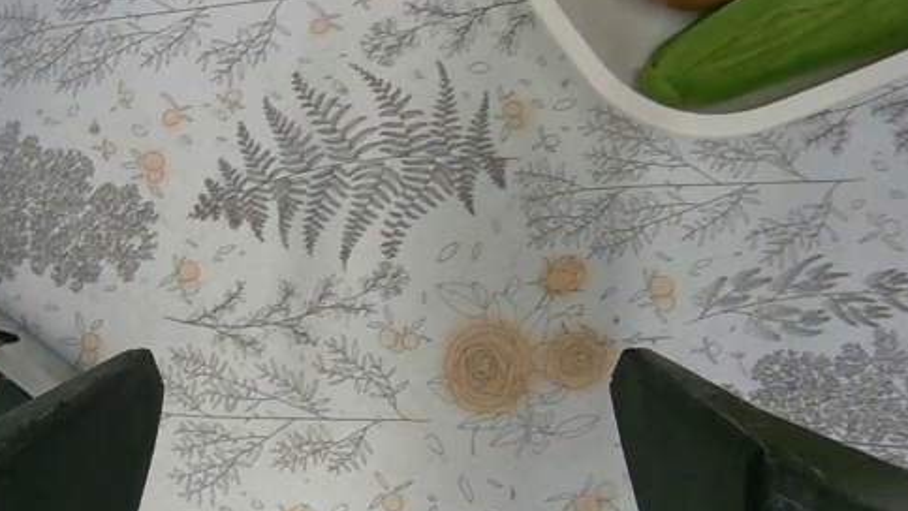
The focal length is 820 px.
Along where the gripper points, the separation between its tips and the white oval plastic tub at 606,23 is 10.1 inches.
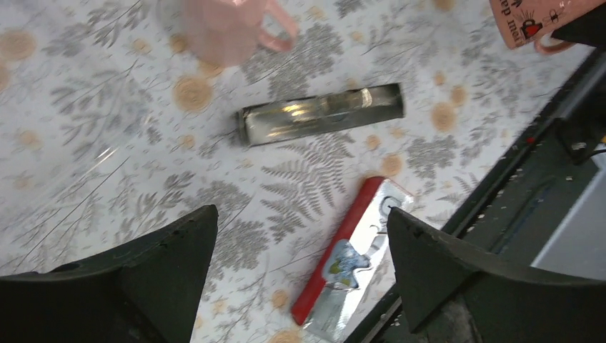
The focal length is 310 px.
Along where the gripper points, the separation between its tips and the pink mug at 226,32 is 7.3 inches.
